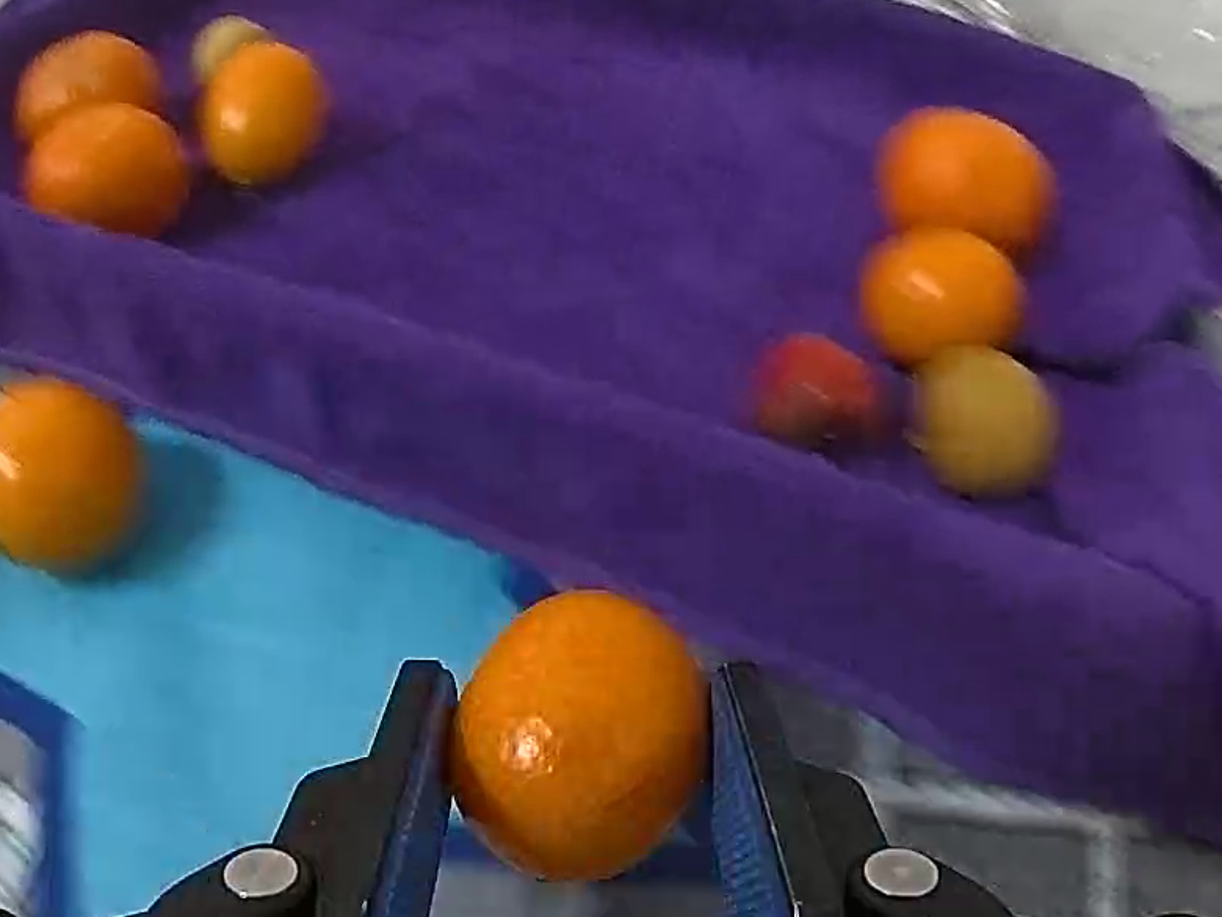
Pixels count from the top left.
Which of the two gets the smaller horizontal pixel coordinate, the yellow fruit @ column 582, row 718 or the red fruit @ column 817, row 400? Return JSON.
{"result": "the yellow fruit"}
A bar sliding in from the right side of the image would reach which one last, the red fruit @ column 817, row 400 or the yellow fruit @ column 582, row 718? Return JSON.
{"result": "the yellow fruit"}
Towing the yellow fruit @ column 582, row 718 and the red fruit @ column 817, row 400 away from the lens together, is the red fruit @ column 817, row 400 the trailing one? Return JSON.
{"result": "no"}
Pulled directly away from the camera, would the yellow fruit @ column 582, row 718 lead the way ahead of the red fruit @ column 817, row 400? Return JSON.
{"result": "no"}
